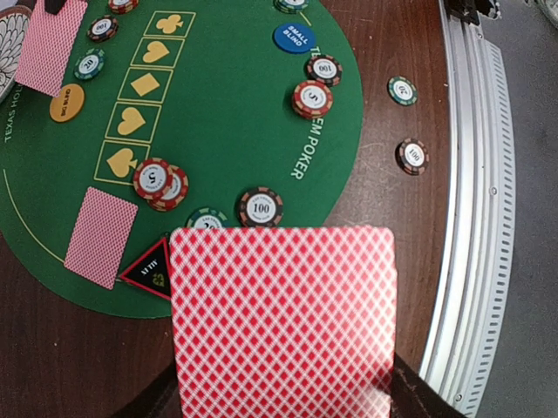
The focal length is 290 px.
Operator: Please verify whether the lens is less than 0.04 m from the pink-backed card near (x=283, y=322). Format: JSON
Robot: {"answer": false}
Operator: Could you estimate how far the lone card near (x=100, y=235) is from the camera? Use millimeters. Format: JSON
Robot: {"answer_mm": 250}
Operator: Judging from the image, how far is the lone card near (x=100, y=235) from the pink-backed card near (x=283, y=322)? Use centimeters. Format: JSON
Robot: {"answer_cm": 25.4}
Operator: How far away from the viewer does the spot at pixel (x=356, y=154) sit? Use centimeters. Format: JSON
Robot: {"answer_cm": 29.6}
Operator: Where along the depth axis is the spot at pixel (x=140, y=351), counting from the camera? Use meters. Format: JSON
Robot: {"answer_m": 0.248}
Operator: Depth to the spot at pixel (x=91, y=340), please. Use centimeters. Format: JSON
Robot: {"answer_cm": 24.0}
